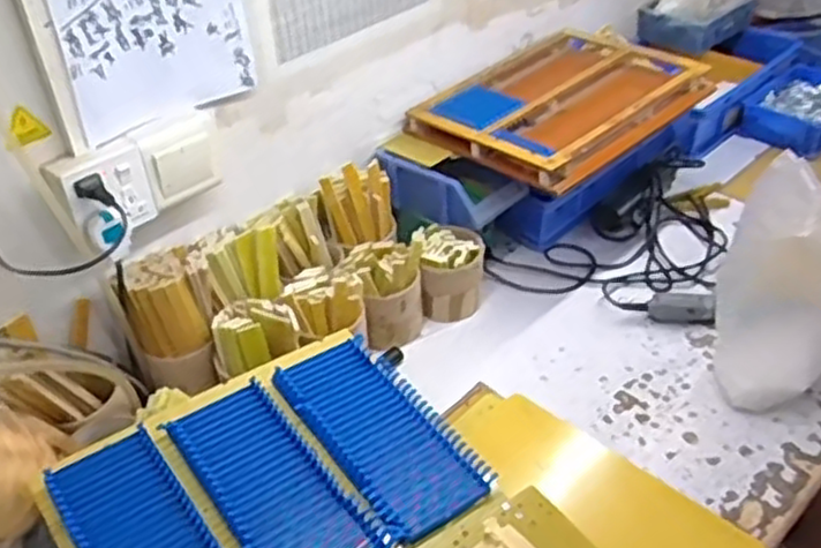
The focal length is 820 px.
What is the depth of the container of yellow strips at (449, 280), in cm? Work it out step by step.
Endpoints: (449, 226), (449, 323)
Actual size ≈ 13.0 cm
Size in the image = 323 − 226 = 97 px
Distance = focal length × actual size / size in the image = 820 × 13.0 / 97 = 109.9 cm
